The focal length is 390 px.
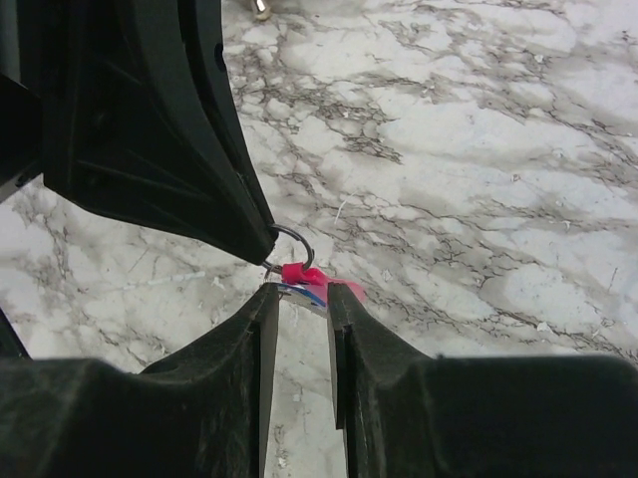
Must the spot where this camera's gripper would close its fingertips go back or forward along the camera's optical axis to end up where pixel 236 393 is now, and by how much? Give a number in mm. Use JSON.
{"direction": "back", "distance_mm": 75}

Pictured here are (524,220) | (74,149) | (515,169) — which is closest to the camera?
(74,149)

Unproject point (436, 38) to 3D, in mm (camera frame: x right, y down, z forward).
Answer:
(132, -233, 447)

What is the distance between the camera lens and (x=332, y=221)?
14.60 inches

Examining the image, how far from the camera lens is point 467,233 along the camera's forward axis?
33.4 centimetres

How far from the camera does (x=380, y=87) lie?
17.05 inches

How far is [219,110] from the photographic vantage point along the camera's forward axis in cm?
13.6

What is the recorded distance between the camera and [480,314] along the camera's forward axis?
30.3 centimetres

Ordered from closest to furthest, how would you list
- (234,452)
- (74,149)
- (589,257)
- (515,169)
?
(234,452), (74,149), (589,257), (515,169)

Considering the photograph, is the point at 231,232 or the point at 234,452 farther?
the point at 231,232

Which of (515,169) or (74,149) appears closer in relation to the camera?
(74,149)

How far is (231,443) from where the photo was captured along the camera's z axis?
0.069m

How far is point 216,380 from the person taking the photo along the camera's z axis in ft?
0.207

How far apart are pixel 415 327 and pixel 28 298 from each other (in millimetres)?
404

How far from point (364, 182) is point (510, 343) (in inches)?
7.46

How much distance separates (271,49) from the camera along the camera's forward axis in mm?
507

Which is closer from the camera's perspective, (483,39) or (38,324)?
(38,324)

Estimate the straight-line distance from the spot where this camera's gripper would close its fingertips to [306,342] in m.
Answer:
0.188

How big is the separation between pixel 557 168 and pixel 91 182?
355mm

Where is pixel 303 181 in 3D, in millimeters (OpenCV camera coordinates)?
(-18, -60, 399)

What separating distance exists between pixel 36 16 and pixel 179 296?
0.312m

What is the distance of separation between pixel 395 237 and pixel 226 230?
0.215 m

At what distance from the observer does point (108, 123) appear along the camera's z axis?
0.426ft

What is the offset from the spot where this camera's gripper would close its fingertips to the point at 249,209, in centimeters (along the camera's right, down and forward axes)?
(-2.1, -3.0, 0.4)

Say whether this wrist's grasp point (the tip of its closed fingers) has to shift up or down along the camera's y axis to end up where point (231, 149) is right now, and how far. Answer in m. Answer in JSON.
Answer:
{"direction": "up", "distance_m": 0.052}

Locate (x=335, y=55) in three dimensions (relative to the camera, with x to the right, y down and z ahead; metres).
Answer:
(0.018, -0.225, 0.474)

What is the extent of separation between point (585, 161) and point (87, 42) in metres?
0.376
